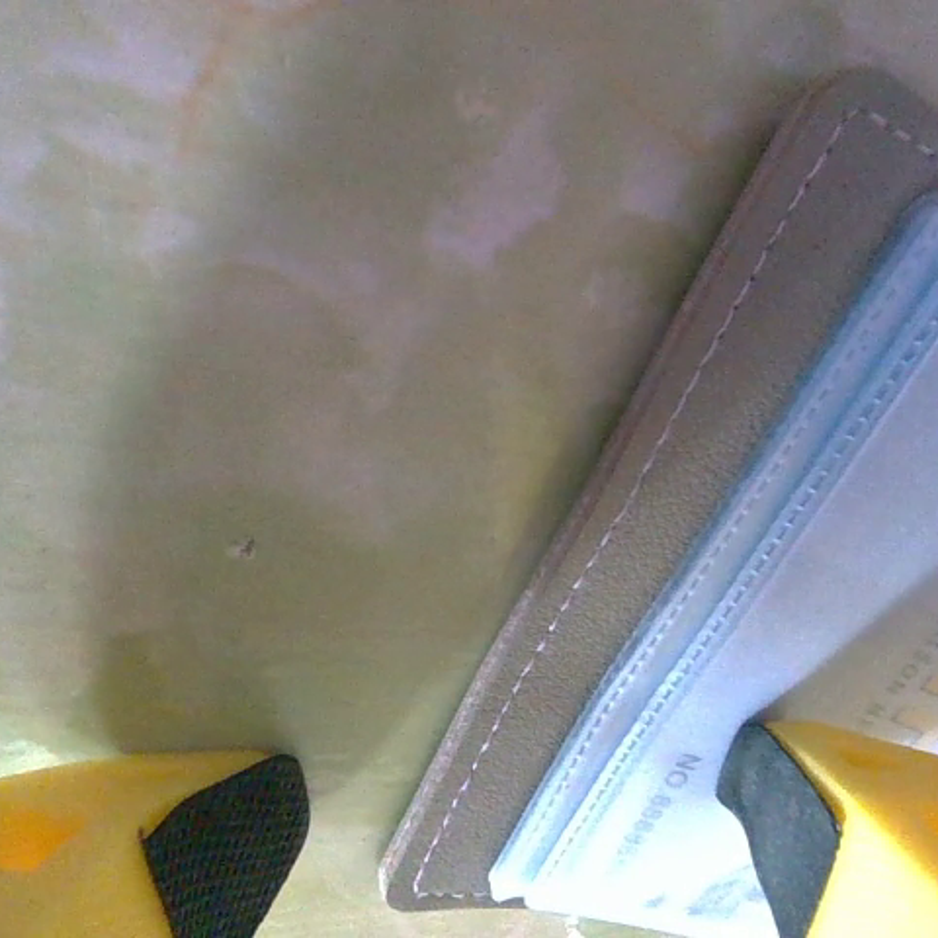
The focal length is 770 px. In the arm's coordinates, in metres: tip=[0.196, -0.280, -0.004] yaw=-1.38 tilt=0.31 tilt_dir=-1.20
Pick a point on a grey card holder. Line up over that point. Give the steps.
Grey card holder: at (856, 155)
Going straight down, the gripper lands at: (507, 708)
Error right in the picture ≈ 0.026 m
Error up in the picture ≈ 0.064 m
Picture right, in the arm's axes = (cos(yaw), sin(yaw)) = (cos(-1.38), sin(-1.38)) = (0.190, -0.982)
Picture up, in the arm's axes = (-sin(yaw), cos(yaw)) = (0.982, 0.190)
Move = error right · picture right + error up · picture up = 0.026 · (0.190, -0.982) + 0.064 · (0.982, 0.190) = (0.068, -0.013) m
Goal = tip + move = (0.196, -0.280) + (0.068, -0.013) = (0.264, -0.293) m
Length of the move = √(0.068² + (-0.013)²) = 0.069 m
Already lined up (within 0.02 m)? 0.069 ≥ 0.02, so no
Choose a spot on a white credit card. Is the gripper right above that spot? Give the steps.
White credit card: at (909, 575)
Going straight down, the gripper lands at: (507, 708)
Error right in the picture ≈ 0.044 m
Error up in the picture ≈ 0.020 m
Picture right, in the arm's axes = (cos(yaw), sin(yaw)) = (cos(-1.38), sin(-1.38)) = (0.190, -0.982)
Picture up, in the arm's axes = (-sin(yaw), cos(yaw)) = (0.982, 0.190)
Move = error right · picture right + error up · picture up = 0.044 · (0.190, -0.982) + 0.020 · (0.982, 0.190) = (0.028, -0.039) m
Goal = tip + move = (0.196, -0.280) + (0.028, -0.039) = (0.224, -0.319) m
Length of the move = √(0.028² + (-0.039)²) = 0.048 m
Lined up (within 0.02 m)? 0.048 ≥ 0.02, so no
